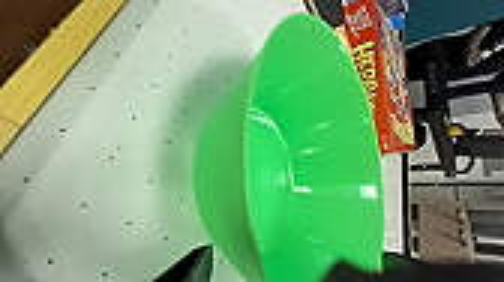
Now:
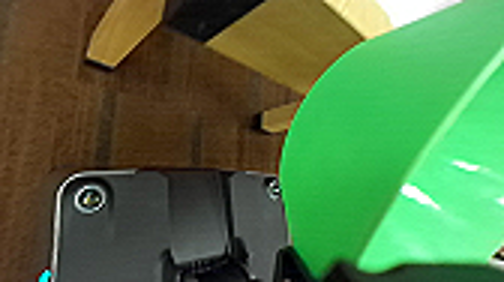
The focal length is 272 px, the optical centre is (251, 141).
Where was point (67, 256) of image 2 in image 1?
out of view
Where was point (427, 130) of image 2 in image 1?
moved
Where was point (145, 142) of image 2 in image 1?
out of view
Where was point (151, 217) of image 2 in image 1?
out of view
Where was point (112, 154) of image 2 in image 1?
out of view
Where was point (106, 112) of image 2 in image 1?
out of view
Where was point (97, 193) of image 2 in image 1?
out of view
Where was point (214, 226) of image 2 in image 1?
out of view
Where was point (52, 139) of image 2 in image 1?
out of view
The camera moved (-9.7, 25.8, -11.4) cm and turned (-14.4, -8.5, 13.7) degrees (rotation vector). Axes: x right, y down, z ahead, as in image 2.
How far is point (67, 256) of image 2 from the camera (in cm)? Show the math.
In image 1: out of view, so can't triangulate
Depth ≈ 51.2 cm
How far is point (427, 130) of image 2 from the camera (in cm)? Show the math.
In image 1: it moved, so can't triangulate
Depth ≈ 8.7 cm
